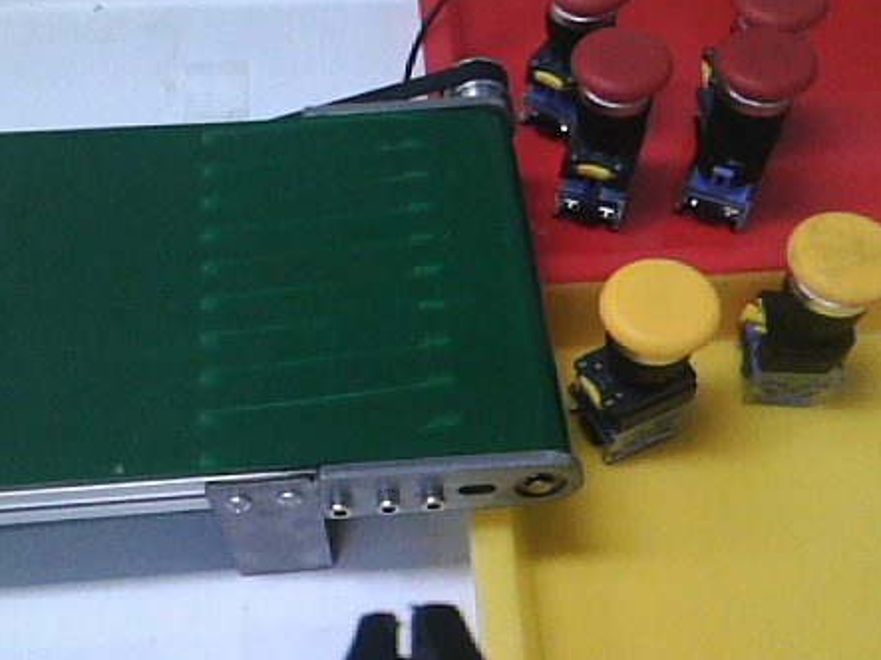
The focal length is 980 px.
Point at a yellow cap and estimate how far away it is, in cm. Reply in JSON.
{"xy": [661, 307], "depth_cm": 31.0}
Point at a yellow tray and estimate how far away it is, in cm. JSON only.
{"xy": [772, 635], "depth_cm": 33.4}
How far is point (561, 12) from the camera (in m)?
0.399
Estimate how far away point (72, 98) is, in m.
0.473
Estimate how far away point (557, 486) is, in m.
0.301
